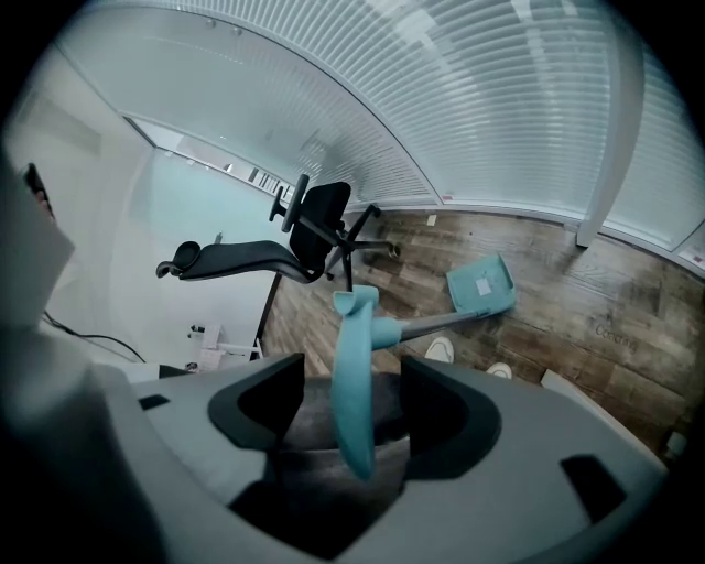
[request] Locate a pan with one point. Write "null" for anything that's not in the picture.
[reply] (481, 285)
